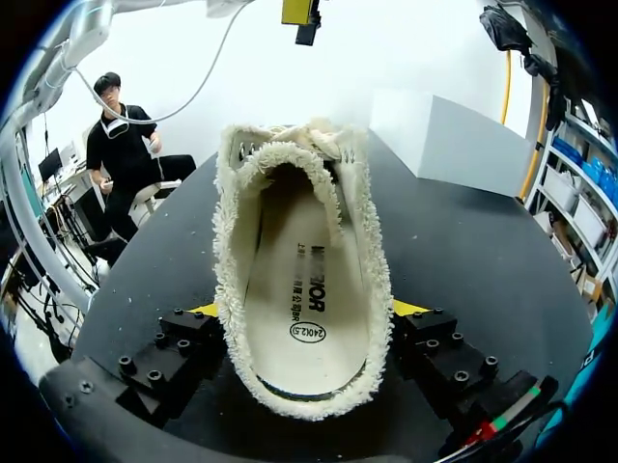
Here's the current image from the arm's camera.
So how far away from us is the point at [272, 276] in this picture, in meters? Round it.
0.11 meters.
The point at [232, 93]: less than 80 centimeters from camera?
No.
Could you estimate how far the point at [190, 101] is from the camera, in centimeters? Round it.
111 centimeters.
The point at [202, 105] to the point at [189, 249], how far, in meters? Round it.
1.50 meters.
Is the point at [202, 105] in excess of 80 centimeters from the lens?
Yes.
